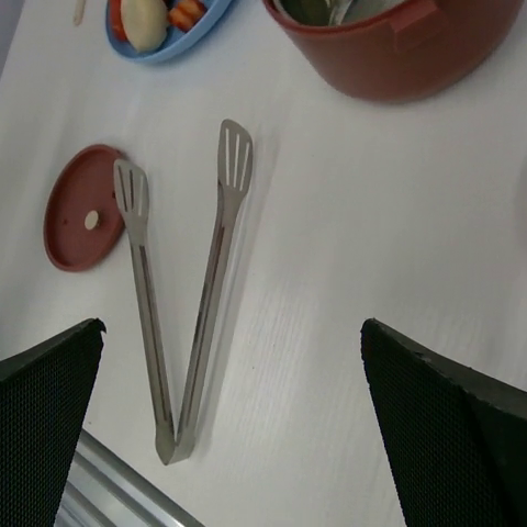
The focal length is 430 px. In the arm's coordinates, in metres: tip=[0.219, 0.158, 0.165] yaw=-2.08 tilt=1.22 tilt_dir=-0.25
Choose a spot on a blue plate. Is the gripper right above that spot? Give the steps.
Blue plate: pixel (179, 41)
Spot straight below the gripper: (370, 353)
Error right in the image ≈ -0.150 m
Error up in the image ≈ 0.294 m
Image right, in the arm's axes = (cos(yaw), sin(yaw)) = (cos(-2.08), sin(-2.08)) = (-0.487, -0.873)
Image up, in the arm's axes = (-sin(yaw), cos(yaw)) = (0.873, -0.487)
Move = error right × image right + error up × image up = -0.150 × (-0.487, -0.873) + 0.294 × (0.873, -0.487) = (0.330, -0.012) m
New position = tip + move = (0.219, 0.158) + (0.330, -0.012) = (0.549, 0.146) m
Distance to move = √(0.330² + (-0.012)²) = 0.330 m
Lined up (within 0.02 m)? 0.330 ≥ 0.02, so no
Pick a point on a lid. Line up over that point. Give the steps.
Lid: pixel (83, 224)
Spot straight below the gripper: (370, 353)
Error right in the image ≈ -0.303 m
Error up in the image ≈ 0.149 m
Image right, in the arm's axes = (cos(yaw), sin(yaw)) = (cos(-2.08), sin(-2.08)) = (-0.487, -0.873)
Image up, in the arm's axes = (-sin(yaw), cos(yaw)) = (0.873, -0.487)
Move = error right × image right + error up × image up = -0.303 × (-0.487, -0.873) + 0.149 × (0.873, -0.487) = (0.278, 0.192) m
New position = tip + move = (0.219, 0.158) + (0.278, 0.192) = (0.497, 0.350) m
Distance to move = √(0.278² + 0.192²) = 0.338 m
Lined up before the move (within 0.02 m)? 0.338 ≥ 0.02, so no
